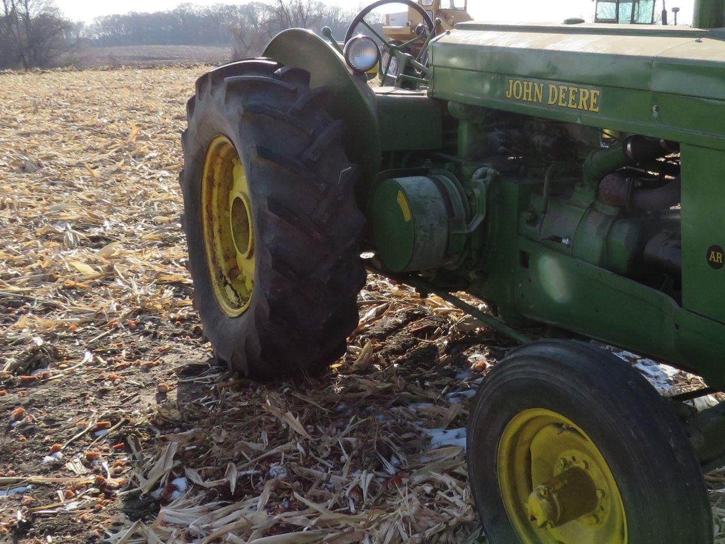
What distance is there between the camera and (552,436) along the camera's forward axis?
2.78 metres

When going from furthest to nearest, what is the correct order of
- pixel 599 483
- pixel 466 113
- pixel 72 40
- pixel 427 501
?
pixel 72 40, pixel 466 113, pixel 427 501, pixel 599 483

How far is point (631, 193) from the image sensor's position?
3.19 m

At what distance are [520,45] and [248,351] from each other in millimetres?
1889

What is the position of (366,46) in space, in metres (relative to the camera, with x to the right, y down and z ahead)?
(0.03, -1.12, 4.30)

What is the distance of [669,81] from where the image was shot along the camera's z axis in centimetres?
272

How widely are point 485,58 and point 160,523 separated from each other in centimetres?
227

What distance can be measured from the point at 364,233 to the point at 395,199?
221mm

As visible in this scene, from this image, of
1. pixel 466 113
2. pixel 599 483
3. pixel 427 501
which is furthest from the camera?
pixel 466 113

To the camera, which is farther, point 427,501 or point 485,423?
point 427,501

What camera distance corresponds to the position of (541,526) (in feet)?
9.31

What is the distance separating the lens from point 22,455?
4045mm

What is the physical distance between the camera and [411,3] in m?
5.08

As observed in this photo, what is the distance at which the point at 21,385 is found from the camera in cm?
473

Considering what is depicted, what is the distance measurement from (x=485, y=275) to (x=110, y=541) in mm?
1895

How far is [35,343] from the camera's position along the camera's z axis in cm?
509

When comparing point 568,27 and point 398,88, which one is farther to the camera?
point 398,88

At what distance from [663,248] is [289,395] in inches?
80.5

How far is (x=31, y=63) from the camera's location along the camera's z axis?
159ft

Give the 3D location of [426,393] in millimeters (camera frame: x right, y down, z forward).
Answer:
(328, 599, 4329)

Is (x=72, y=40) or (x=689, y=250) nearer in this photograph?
(x=689, y=250)

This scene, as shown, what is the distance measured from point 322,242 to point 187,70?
27426 mm

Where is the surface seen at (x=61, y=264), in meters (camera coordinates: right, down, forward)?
(-2.09, -0.07, 6.54)
